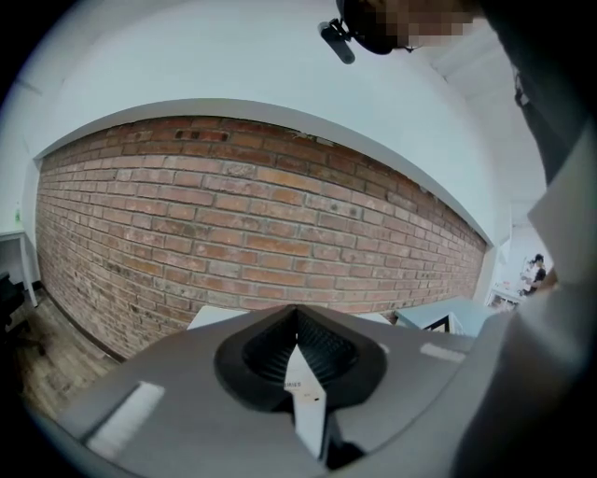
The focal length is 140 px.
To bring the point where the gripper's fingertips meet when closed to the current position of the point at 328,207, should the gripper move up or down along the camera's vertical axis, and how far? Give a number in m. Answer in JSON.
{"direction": "up", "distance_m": 0.166}

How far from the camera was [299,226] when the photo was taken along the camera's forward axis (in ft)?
1.598

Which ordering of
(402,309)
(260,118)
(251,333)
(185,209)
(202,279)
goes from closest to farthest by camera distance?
1. (251,333)
2. (260,118)
3. (185,209)
4. (202,279)
5. (402,309)

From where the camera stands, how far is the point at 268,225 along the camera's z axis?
0.466m

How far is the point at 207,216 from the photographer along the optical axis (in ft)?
1.385

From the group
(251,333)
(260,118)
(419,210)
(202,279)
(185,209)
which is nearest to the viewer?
(251,333)

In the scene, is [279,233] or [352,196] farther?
[352,196]

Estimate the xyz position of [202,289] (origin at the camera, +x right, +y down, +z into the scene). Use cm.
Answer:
(-34.6, 18.8, 44.1)

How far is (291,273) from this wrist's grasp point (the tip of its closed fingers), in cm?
39.7

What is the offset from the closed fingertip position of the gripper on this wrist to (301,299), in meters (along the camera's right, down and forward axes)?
(0.007, 0.181, 0.409)

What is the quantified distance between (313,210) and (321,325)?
0.446 metres

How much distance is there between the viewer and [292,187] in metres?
0.468

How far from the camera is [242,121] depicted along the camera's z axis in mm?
403

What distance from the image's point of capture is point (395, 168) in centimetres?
48.2

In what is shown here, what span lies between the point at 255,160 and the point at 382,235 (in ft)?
1.941

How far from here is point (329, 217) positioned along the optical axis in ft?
1.658

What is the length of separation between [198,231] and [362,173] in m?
0.652

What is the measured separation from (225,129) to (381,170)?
0.646 metres

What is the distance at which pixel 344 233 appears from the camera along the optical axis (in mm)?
524

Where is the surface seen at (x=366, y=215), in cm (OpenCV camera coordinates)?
(27.7, -9.5, 53.5)

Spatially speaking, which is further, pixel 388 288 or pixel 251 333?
pixel 388 288

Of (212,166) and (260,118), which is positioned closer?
(260,118)

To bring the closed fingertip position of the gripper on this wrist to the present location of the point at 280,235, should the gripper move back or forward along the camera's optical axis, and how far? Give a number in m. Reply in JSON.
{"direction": "forward", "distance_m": 0.368}

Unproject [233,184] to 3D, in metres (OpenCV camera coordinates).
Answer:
(-0.213, -0.180, 0.429)

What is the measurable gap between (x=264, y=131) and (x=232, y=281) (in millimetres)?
547

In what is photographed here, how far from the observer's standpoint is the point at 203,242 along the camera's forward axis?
42.8cm

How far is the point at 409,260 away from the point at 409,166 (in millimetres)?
464
